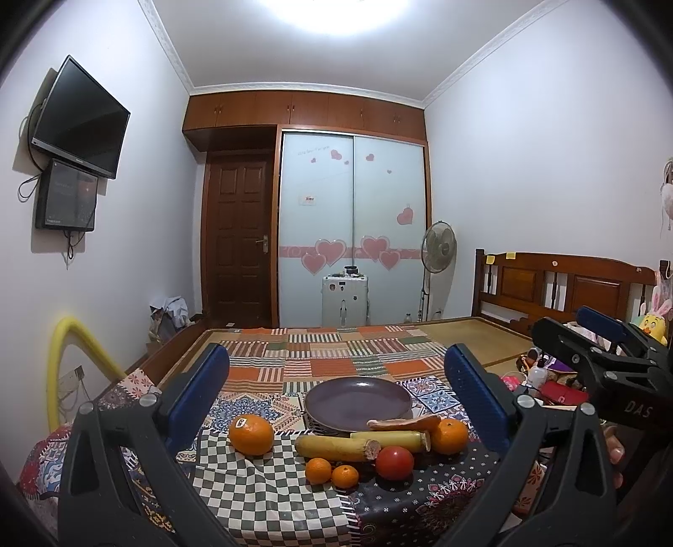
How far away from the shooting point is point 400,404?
422 millimetres

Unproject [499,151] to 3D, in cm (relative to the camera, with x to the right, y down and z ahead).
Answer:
(116.1, -86.6, 144.3)

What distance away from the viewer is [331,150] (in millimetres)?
2306

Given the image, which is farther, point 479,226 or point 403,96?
point 403,96

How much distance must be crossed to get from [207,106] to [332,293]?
226.4 centimetres

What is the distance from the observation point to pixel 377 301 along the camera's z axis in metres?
2.468

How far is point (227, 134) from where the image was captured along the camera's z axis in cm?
222.7

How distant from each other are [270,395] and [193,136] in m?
2.738

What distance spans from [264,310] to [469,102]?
2988 mm

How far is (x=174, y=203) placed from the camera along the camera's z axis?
2.072 meters

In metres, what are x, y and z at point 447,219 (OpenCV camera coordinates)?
(1.019, -0.487, 2.215)

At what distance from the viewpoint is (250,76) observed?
1.901 metres

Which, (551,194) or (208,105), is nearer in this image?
(551,194)

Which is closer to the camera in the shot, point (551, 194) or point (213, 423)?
point (213, 423)

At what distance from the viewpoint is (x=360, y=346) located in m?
1.272

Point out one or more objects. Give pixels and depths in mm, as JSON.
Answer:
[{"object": "patterned cloth", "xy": [269, 488], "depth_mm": 225}, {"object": "sticker", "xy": [241, 423], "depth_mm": 299}]

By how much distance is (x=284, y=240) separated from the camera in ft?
7.576

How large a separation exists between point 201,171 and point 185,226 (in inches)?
28.87
